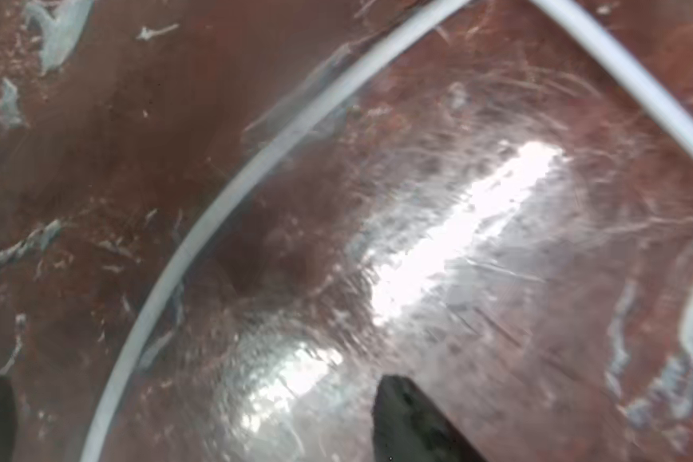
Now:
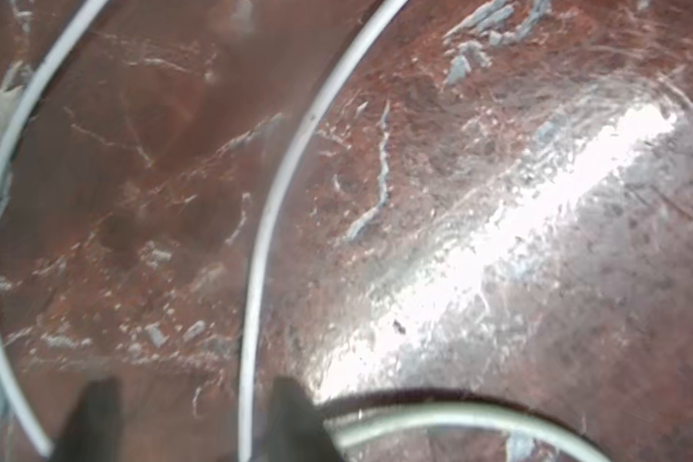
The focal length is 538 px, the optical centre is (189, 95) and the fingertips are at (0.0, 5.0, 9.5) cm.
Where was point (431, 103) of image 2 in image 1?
[228, 210]
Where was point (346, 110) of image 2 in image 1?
[133, 218]
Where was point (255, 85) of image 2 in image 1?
[26, 187]
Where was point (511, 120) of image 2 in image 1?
[319, 232]
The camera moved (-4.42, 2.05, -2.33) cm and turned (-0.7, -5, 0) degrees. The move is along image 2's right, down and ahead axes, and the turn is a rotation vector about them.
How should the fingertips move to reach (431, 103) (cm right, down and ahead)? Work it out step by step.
Same point in image 1: (228, 210)
Lens distortion: small
Without the rotation = (228, 210) rotated by (0.7, 5, 0) degrees = (275, 204)
Disparity in x = 275 - 431 = -156 px
Pixels from centre = 275 - 189 = 86 px
Depth = (focal length * move right - pixels from centre * move ahead) / disparity = (538 * (-4.42) - 86 * (-2.33)) / (-156) = (-2377.96 - (-200.38)) / (-156) = -2177.58 / (-156) = 14.0 cm
Right of the camera = (x - centre x) * depth / focal length = (431 - 189) * 14.0 / 538 = 6.3 cm
Down from the camera = (y - centre y) * depth / focal length = (103 - 95) * 14.0 / 538 = 0.2 cm
From the fingertips = (right, down, depth) - fingertips = (6.3, 0.2, 14.0) - (0.0, 5.0, 9.5) = (6.3, -4.8, 4.5) cm
Between the fingers? no
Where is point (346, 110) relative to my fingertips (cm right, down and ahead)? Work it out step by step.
Same point in image 1: (133, 218)
Lens distortion: small
Without the rotation = (133, 218) rotated by (0.7, 5, 0) degrees = (180, 210)
Disparity in x = 180 - 346 = -166 px
Pixels from centre = 180 - 189 = -9 px
Depth = (focal length * move right - pixels from centre * move ahead) / disparity = (538 * (-4.42) - (-9) * (-2.33)) / (-166) = (-2377.96 - 20.97) / (-166) = -2398.93 / (-166) = 14.5 cm
Right of the camera = (x - centre x) * depth / focal length = (346 - 189) * 14.5 / 538 = 4.2 cm
Down from the camera = (y - centre y) * depth / focal length = (110 - 95) * 14.5 / 538 = 0.4 cm
From the fingertips = (right, down, depth) - fingertips = (4.2, 0.4, 14.5) - (0.0, 5.0, 9.5) = (4.2, -4.6, 5.0) cm
Between the fingers? no
